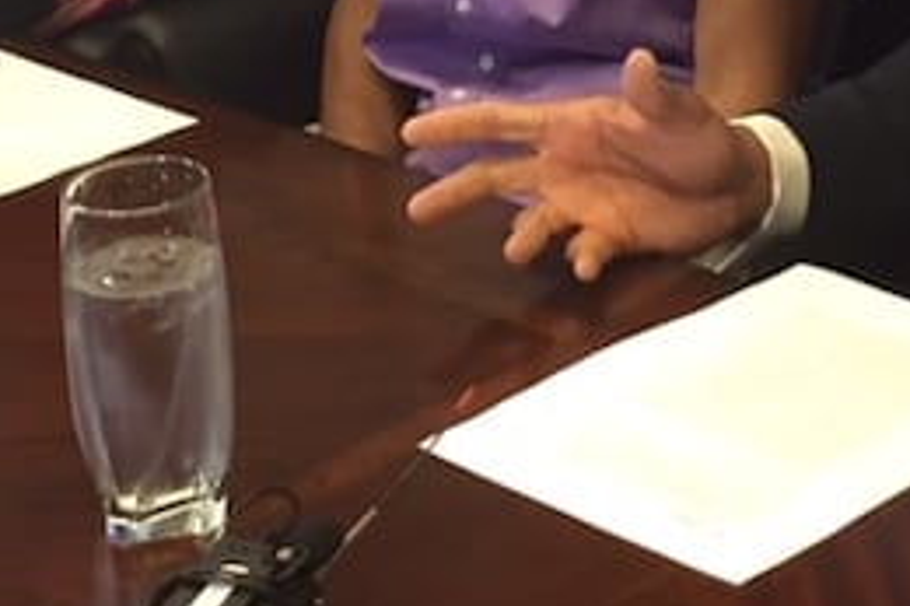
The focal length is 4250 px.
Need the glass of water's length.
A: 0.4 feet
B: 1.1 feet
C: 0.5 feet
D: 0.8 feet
C: 0.5 feet
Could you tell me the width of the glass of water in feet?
0.2 feet
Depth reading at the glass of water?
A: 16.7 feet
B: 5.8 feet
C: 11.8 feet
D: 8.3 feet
B: 5.8 feet
